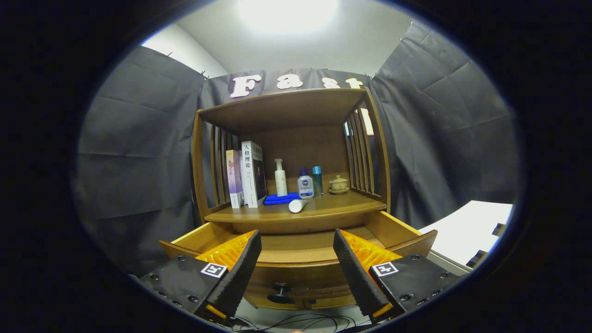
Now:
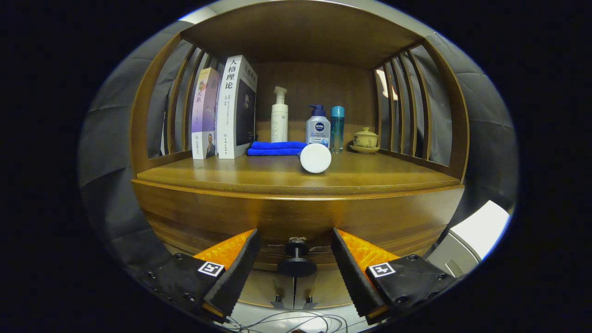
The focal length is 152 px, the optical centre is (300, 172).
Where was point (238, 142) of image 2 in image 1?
[258, 197]
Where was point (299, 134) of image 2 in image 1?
[294, 187]
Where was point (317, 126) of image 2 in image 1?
[303, 182]
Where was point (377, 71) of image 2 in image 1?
[345, 125]
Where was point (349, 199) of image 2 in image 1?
[307, 222]
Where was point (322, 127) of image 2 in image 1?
[307, 183]
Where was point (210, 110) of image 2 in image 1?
[238, 179]
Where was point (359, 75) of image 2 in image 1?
[331, 131]
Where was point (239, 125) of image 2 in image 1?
[257, 187]
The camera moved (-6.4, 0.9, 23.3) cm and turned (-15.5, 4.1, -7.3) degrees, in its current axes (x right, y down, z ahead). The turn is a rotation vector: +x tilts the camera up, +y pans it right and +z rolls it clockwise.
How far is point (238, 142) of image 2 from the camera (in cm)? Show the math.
In image 1: (258, 197)
Lens distortion: too large to triangulate
Depth: about 28.9 cm
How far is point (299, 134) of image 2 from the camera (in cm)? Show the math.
In image 1: (294, 187)
Lens distortion: too large to triangulate
Depth: about 45.1 cm
